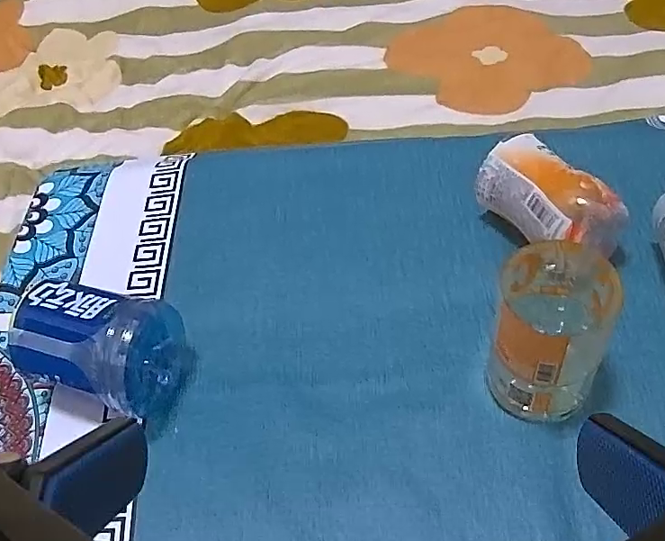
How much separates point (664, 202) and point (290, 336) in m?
0.25

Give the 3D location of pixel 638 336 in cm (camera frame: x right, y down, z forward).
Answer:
(18.2, 3.9, 36.9)

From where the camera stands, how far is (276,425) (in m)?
0.36

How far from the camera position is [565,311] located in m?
0.29

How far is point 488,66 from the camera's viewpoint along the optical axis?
0.90 m

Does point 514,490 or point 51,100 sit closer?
point 514,490

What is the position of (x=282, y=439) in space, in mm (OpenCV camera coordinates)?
(-27, 91, 352)

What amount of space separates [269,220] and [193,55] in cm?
64.1

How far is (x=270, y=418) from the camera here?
0.36 metres

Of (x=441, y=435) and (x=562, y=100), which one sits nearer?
(x=441, y=435)

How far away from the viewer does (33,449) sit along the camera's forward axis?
35.5 centimetres

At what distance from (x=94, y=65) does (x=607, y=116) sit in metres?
0.80

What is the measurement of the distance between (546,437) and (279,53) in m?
0.77

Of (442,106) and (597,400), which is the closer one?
(597,400)

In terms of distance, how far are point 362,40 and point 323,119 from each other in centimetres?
19.5

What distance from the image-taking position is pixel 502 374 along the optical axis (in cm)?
32.7

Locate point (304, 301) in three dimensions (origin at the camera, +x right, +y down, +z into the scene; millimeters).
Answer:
(-17, 19, 414)

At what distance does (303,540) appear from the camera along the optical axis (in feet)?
1.03

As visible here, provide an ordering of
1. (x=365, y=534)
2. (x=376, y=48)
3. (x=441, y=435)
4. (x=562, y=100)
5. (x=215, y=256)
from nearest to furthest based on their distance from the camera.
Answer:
(x=365, y=534)
(x=441, y=435)
(x=215, y=256)
(x=562, y=100)
(x=376, y=48)

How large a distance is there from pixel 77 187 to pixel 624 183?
421 millimetres

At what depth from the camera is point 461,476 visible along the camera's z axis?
12.89 inches

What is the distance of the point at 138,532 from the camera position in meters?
0.32

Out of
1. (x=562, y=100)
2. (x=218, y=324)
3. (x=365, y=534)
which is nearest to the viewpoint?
(x=365, y=534)
